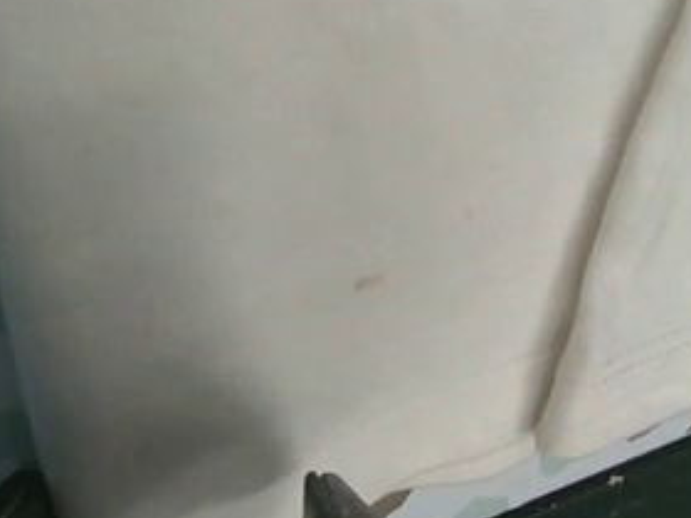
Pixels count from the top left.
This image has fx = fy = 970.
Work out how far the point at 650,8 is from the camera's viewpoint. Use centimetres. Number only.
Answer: 14.7
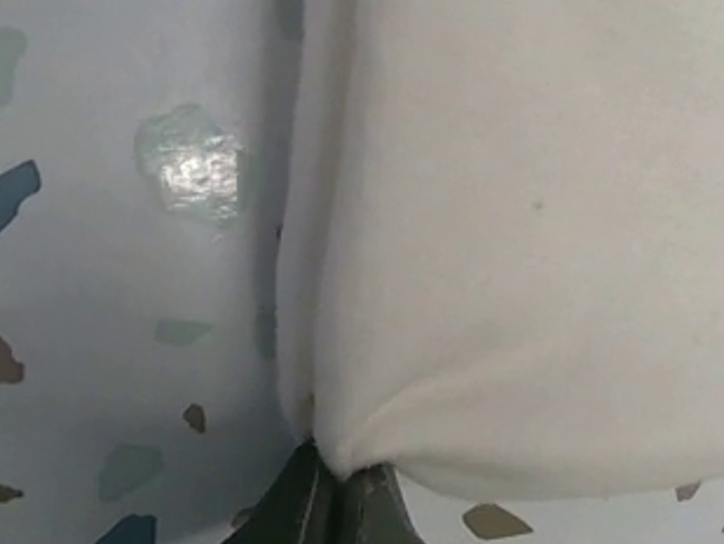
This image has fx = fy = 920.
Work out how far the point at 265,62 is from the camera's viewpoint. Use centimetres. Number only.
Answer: 12.2
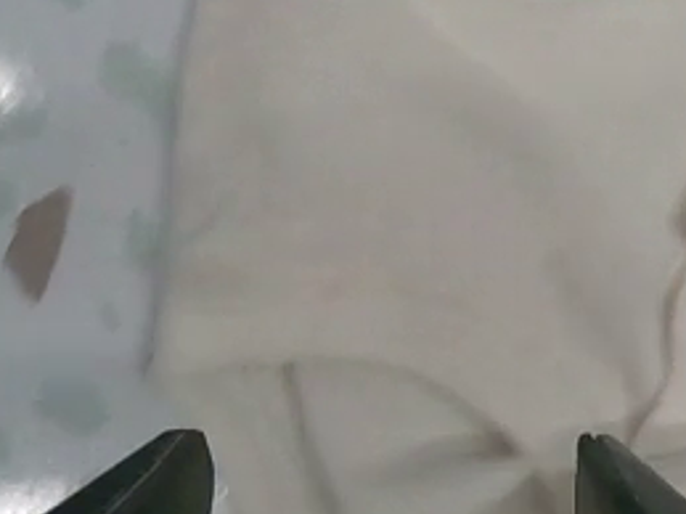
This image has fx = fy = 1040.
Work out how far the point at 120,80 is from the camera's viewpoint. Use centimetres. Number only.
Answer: 25.5
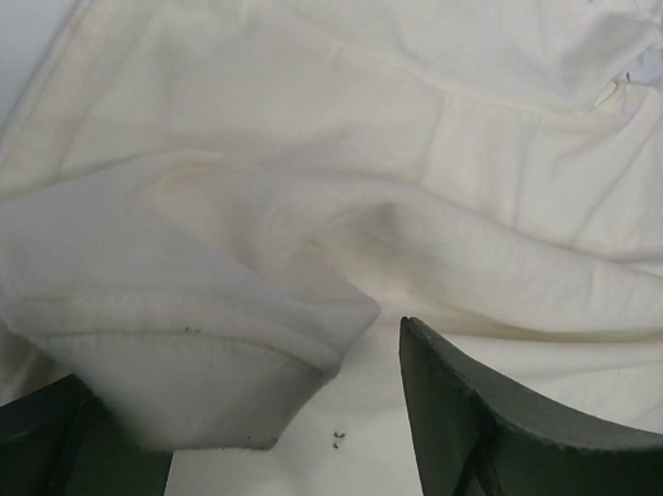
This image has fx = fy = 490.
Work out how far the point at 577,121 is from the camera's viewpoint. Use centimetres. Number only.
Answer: 24.1
